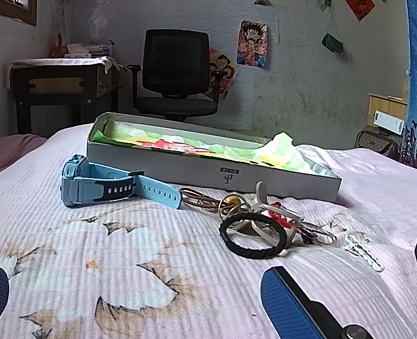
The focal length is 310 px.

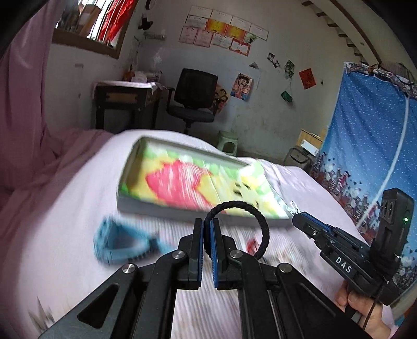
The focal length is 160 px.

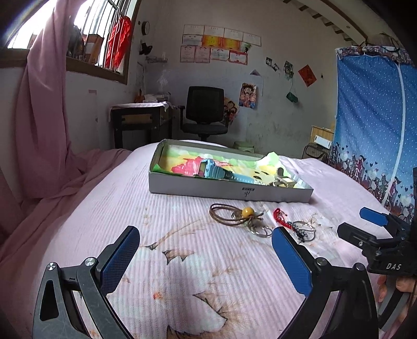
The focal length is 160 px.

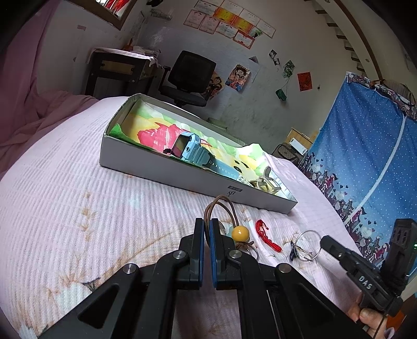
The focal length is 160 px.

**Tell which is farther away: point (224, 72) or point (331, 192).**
point (224, 72)

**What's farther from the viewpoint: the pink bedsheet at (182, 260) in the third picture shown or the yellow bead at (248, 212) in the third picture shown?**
yellow bead

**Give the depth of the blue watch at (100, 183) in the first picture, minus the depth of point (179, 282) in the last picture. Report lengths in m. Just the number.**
0.19

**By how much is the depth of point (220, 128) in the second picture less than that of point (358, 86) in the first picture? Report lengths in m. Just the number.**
0.35

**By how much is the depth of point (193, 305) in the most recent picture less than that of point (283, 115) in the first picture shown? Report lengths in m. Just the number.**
2.43

